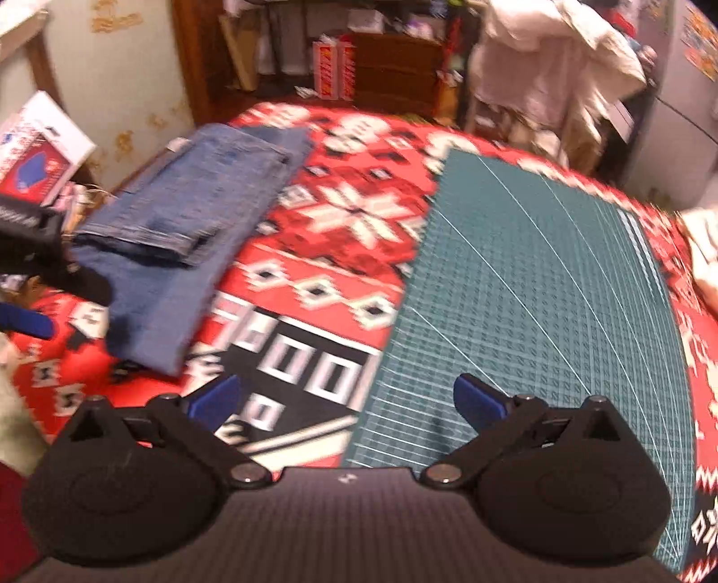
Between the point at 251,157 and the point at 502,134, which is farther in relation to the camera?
the point at 502,134

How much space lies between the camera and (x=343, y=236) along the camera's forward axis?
11.58 inches

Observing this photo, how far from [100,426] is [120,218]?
0.853 feet

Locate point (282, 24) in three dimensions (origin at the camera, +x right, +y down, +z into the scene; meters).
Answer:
(-0.432, -1.814, 1.654)

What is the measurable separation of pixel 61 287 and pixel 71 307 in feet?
0.517

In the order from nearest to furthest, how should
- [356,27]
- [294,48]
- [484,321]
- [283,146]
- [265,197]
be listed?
[484,321]
[265,197]
[283,146]
[356,27]
[294,48]

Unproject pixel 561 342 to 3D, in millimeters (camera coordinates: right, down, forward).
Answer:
(171, 37, 224)

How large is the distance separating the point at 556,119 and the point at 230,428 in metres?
1.108

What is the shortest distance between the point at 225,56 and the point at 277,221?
2335mm

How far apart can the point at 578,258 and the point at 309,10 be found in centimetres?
220.1

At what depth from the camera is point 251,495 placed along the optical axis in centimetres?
4.7

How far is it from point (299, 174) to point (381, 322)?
0.695 feet

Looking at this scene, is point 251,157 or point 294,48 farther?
point 294,48

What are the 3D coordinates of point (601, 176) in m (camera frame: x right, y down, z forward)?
(1.309, -0.614, 1.258)

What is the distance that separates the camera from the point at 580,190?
367 mm

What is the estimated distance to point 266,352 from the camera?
0.223 meters

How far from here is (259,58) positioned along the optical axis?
1.886 m

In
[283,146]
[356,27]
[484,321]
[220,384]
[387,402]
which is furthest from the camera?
[356,27]

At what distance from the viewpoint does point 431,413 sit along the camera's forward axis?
0.641 ft

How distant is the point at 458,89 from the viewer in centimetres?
135.7

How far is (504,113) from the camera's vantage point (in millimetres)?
1432

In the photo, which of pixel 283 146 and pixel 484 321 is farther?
pixel 283 146

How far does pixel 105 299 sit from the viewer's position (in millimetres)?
161
